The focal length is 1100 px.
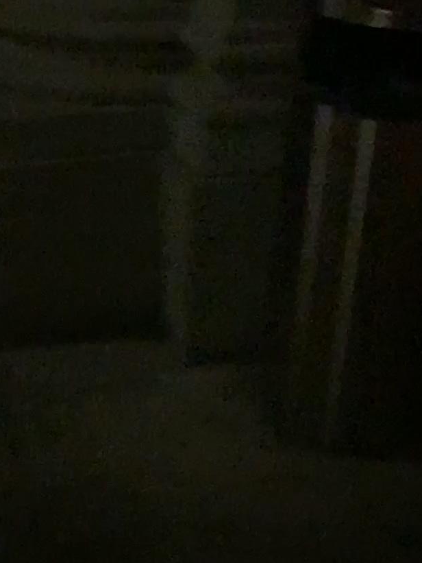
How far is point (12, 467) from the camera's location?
2.32 metres

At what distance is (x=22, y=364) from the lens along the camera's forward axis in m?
2.64

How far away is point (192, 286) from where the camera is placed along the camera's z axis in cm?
264

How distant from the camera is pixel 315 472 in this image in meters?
2.35

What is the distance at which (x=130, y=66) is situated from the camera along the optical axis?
2598mm

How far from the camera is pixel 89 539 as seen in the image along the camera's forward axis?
2.14 meters

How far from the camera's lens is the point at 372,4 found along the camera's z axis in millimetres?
1989

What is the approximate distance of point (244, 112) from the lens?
8.01 feet

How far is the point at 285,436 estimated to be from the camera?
241 cm
